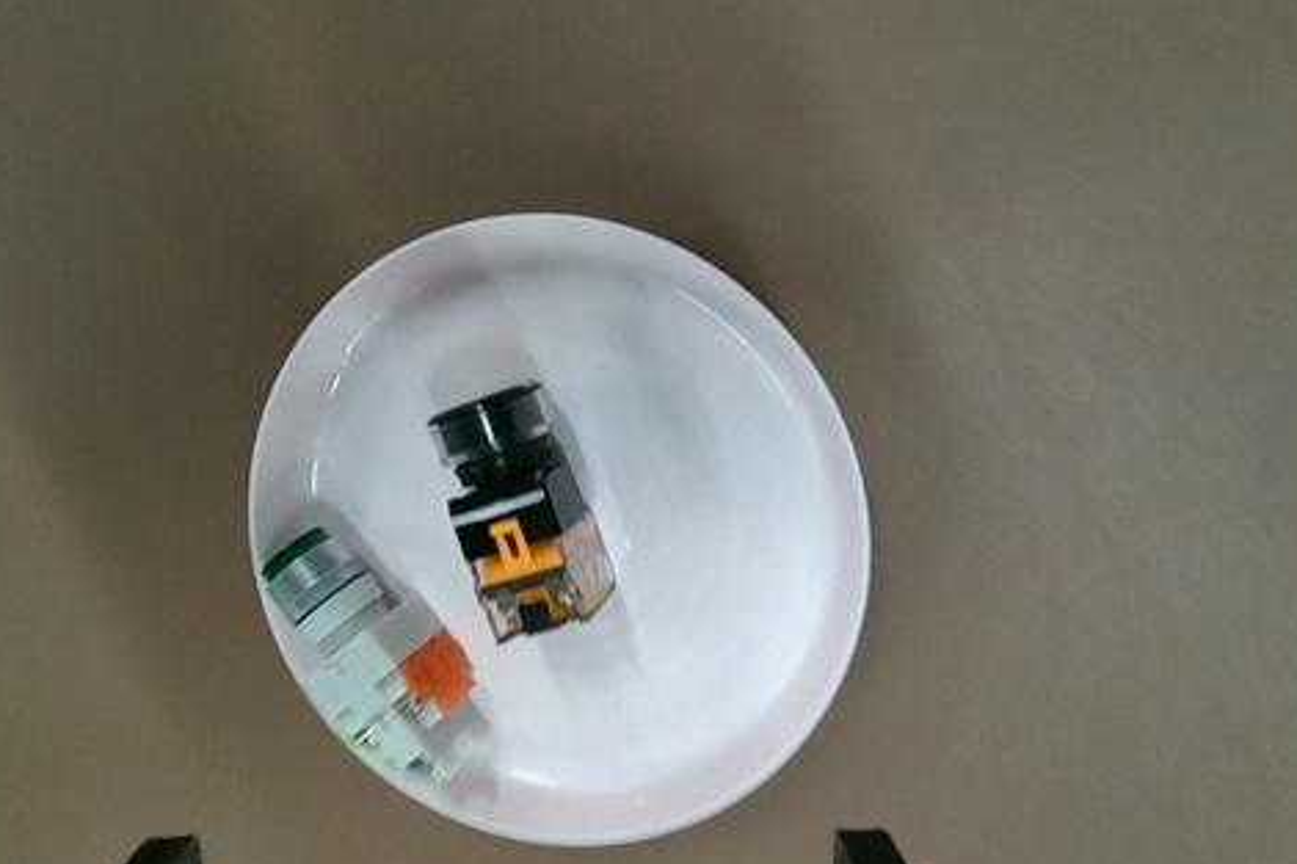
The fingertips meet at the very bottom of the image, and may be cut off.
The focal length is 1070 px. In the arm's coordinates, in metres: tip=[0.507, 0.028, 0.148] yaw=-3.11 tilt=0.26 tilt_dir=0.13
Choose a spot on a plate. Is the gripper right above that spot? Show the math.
Plate: pixel (818, 539)
Spot straight below the gripper: (681, 594)
Gap right in the image ≈ 0.040 m
Gap up in the image ≈ 0.019 m
Image right, in the arm's axes = (cos(yaw), sin(yaw)) = (cos(-3.11), sin(-3.11)) = (-1.000, -0.032)
Image up, in the arm's axes = (-sin(yaw), cos(yaw)) = (0.032, -1.000)
Move = gap right × image right + gap up × image up = 0.040 × (-1.000, -0.032) + 0.019 × (0.032, -1.000) = (-0.039, -0.020) m
Target = tip + move = (0.507, 0.028) + (-0.039, -0.020) = (0.468, 0.008) m
Distance to move = √((-0.039)² + (-0.020)²) = 0.044 m
Lined up (within 0.02 m)? 0.044 ≥ 0.02, so no
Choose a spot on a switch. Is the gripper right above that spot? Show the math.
Switch: pixel (520, 523)
Spot straight below the gripper: (681, 594)
Gap right in the image ≈ -0.037 m
Gap up in the image ≈ 0.026 m
Image right, in the arm's axes = (cos(yaw), sin(yaw)) = (cos(-3.11), sin(-3.11)) = (-1.000, -0.032)
Image up, in the arm's axes = (-sin(yaw), cos(yaw)) = (0.032, -1.000)
Move = gap right × image right + gap up × image up = -0.037 × (-1.000, -0.032) + 0.026 × (0.032, -1.000) = (0.038, -0.025) m
Target = tip + move = (0.507, 0.028) + (0.038, -0.025) = (0.545, 0.003) m
Distance to move = √(0.038² + (-0.025)²) = 0.045 m
Lined up (within 0.02 m)? 0.045 ≥ 0.02, so no
